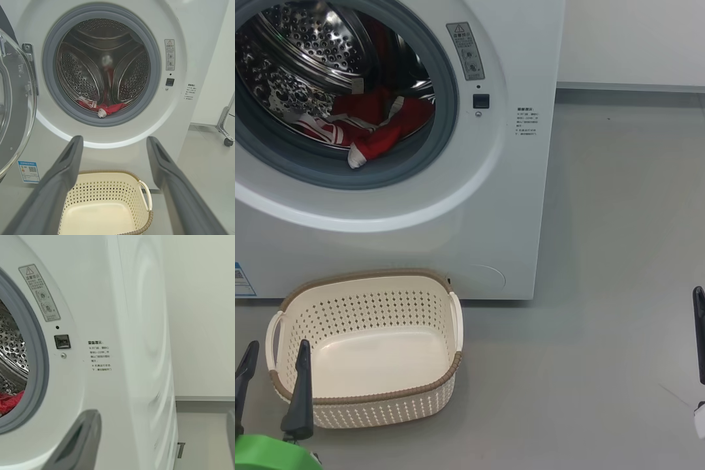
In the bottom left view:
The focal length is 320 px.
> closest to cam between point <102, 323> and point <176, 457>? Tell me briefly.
point <102, 323>
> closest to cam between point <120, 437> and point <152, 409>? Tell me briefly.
point <120, 437>
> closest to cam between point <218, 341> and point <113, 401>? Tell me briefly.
point <113, 401>
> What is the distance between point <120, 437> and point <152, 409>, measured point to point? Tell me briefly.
About 13.2 cm apart.
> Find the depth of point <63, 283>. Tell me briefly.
About 45.4 cm from the camera.
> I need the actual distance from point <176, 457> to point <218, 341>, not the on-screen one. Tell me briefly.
About 39.1 cm, straight-line.
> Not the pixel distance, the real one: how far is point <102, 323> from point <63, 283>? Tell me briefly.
~6.9 cm
